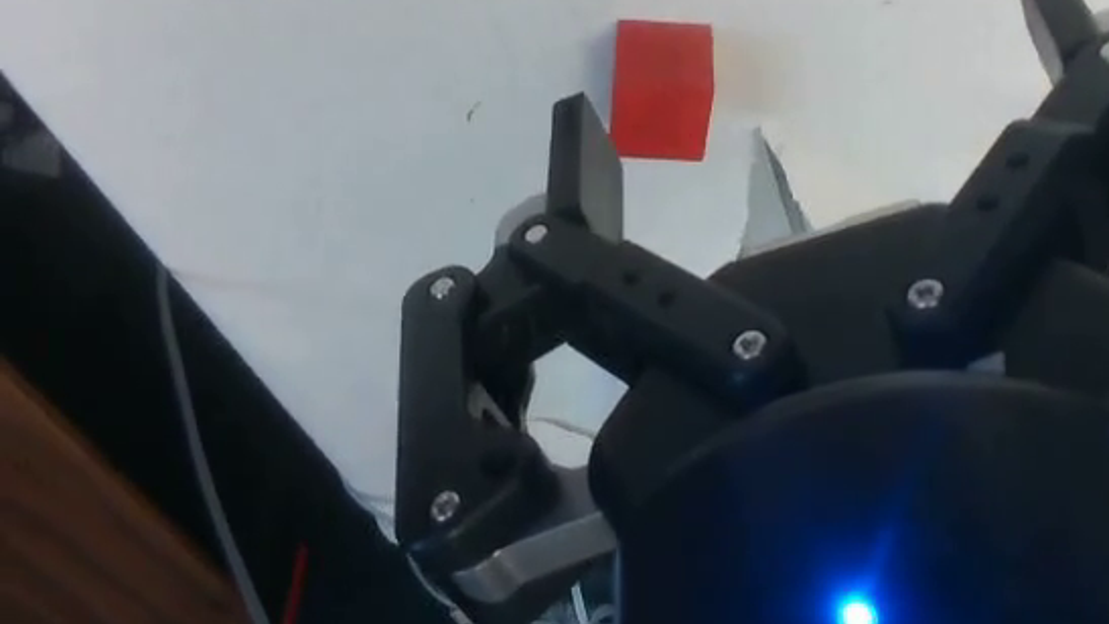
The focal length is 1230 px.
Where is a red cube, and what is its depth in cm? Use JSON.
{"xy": [663, 88], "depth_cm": 58.7}
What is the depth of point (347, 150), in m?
0.688
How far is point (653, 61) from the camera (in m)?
0.598
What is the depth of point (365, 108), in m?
0.666
